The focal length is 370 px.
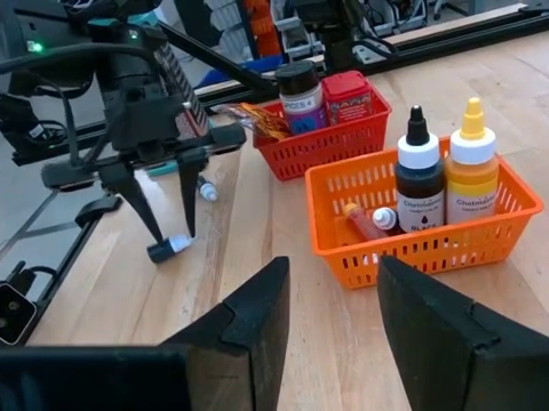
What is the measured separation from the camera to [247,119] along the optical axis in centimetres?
39.2

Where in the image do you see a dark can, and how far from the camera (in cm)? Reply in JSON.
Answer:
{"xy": [297, 96], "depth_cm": 39.4}

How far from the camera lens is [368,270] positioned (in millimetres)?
264

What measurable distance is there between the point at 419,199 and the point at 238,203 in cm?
22.5

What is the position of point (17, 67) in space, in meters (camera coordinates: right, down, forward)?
(-0.190, -0.102, 0.286)

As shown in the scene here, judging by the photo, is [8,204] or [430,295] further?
[8,204]

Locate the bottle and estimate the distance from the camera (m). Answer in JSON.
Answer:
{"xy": [166, 244], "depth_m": 0.373}

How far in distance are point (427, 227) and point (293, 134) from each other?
0.659ft

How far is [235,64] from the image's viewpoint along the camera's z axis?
630 millimetres

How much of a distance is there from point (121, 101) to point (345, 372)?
0.28 metres

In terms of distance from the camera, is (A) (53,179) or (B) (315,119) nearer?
(A) (53,179)

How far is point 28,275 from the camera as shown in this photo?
1.271 ft

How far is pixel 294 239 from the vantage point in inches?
13.98

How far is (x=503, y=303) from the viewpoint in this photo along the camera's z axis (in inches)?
9.54

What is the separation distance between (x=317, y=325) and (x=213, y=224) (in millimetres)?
184

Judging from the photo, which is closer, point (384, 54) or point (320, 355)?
point (320, 355)

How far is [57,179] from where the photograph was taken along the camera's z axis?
0.32 metres

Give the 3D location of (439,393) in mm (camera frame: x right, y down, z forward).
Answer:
(32, 36, 68)

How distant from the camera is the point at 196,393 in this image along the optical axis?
0.120ft
